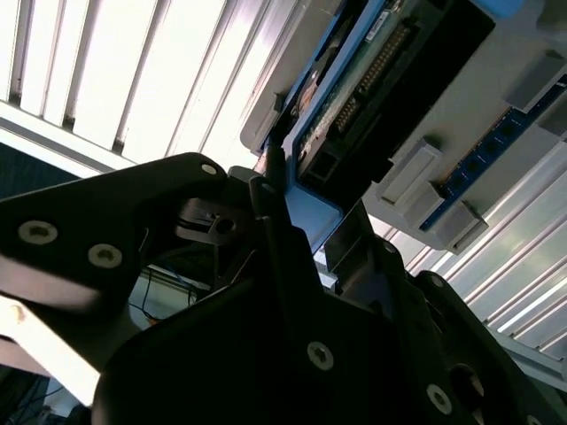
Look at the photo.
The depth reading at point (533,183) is 282 mm.
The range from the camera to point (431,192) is 270 mm.
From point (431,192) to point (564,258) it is 165 mm.
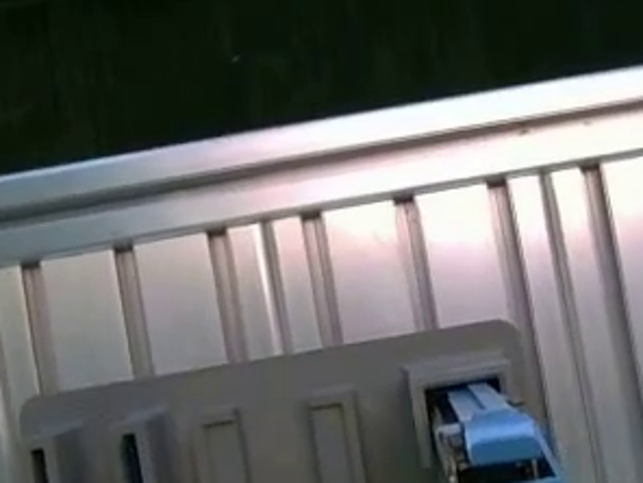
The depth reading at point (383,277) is 360 mm.
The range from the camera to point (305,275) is 363 mm.
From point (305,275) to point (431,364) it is 65 mm.
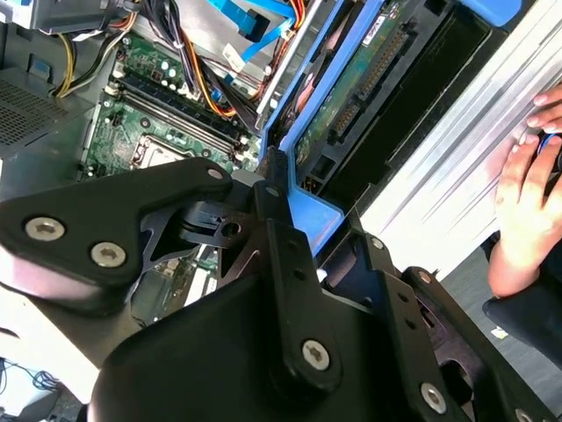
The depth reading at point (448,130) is 406 mm.
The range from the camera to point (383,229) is 480 mm.
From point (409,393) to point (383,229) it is 429 mm.
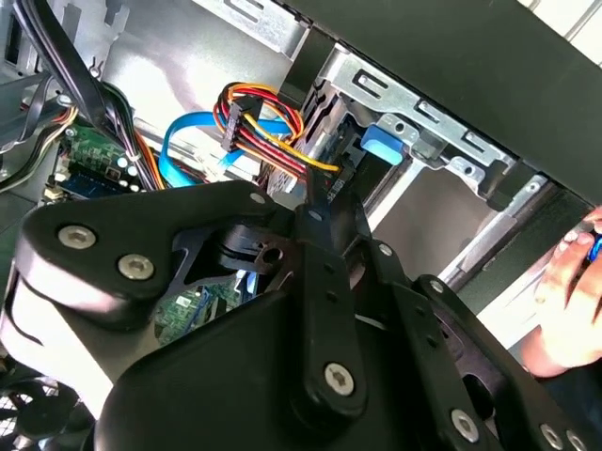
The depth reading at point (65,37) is 156 mm.
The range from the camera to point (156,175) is 246 mm.
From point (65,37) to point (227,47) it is 134 mm.
